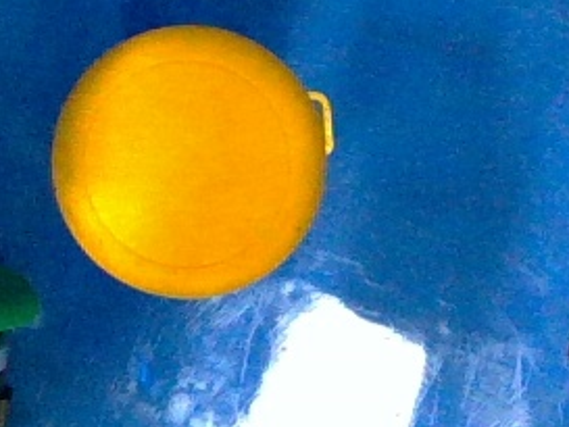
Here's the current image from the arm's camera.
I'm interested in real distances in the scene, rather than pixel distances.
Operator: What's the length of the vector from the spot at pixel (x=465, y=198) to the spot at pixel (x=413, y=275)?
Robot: approximately 2.0 cm
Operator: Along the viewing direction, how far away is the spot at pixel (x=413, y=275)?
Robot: approximately 19.0 cm
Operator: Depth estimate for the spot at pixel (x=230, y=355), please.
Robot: approximately 18.4 cm
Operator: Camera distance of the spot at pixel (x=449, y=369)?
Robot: approximately 19.1 cm
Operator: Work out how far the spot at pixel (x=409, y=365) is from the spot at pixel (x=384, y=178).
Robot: approximately 4.1 cm
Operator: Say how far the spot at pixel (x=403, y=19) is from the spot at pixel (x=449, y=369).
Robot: approximately 7.7 cm
